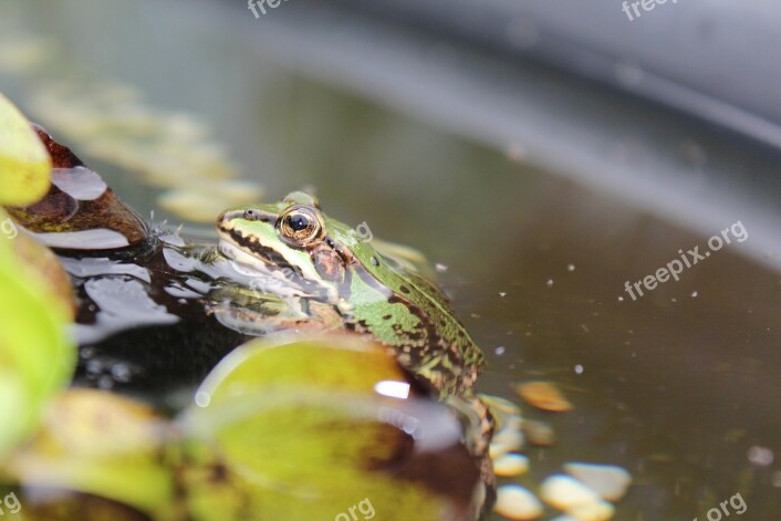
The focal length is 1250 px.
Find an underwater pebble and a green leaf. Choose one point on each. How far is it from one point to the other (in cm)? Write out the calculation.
Underwater pebble: at (601, 479), depth ≈ 29.6 cm
Green leaf: at (327, 466), depth ≈ 20.6 cm
Offset in the image plane ≈ 6.6 cm
Depth offset = 29.6 − 20.6 = 9.0 cm
Straight-line distance = √(offset in the image plane² + depth offset²) = √(6.6² + 9.0²) = 11.2 cm
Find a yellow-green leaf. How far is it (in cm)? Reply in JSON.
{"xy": [9, 153], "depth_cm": 21.6}
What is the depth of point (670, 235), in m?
0.432
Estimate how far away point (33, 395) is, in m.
0.177
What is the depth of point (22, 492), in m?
0.197
